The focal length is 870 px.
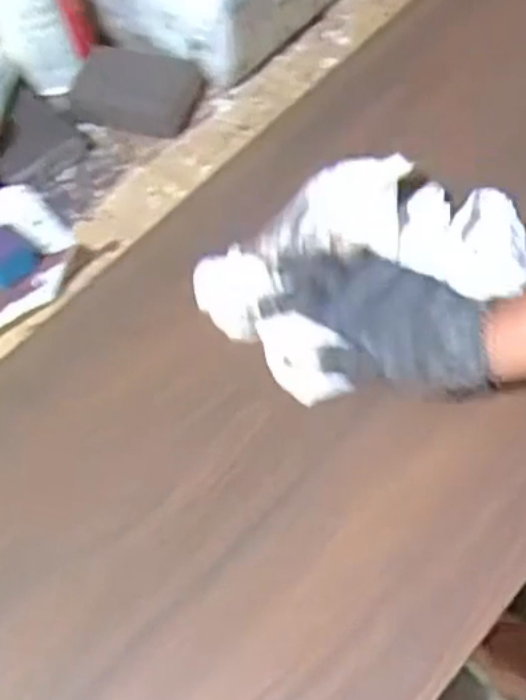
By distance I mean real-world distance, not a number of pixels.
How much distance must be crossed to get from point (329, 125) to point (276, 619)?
0.409 m

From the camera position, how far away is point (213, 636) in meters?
0.470

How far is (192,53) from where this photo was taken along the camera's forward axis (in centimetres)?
77.2

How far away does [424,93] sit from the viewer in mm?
731

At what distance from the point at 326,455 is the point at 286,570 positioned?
0.266 feet

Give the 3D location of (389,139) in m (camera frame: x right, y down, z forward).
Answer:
(0.105, -0.174, 0.732)

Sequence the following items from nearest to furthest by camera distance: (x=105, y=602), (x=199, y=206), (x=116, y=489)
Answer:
(x=105, y=602)
(x=116, y=489)
(x=199, y=206)

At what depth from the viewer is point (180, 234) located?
0.678 m

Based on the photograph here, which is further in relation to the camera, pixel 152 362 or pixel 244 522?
pixel 152 362

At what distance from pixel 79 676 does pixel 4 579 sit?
0.079m

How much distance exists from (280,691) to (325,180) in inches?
13.88

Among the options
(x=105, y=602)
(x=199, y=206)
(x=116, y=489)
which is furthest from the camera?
(x=199, y=206)

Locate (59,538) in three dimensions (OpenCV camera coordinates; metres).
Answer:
(-0.123, 0.115, 0.522)

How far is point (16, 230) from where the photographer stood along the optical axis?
0.719 meters

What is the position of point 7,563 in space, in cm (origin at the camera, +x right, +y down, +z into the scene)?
(-15.3, 12.8, 51.6)

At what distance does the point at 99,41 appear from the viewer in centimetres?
81.9

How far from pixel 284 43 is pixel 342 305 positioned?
1.110 ft

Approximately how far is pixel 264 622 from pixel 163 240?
0.318 metres

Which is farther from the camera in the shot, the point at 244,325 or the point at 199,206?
the point at 199,206

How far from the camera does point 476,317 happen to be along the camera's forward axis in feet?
1.639

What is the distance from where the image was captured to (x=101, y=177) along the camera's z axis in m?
0.751

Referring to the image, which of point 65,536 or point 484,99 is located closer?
point 65,536

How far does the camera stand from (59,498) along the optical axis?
541 millimetres
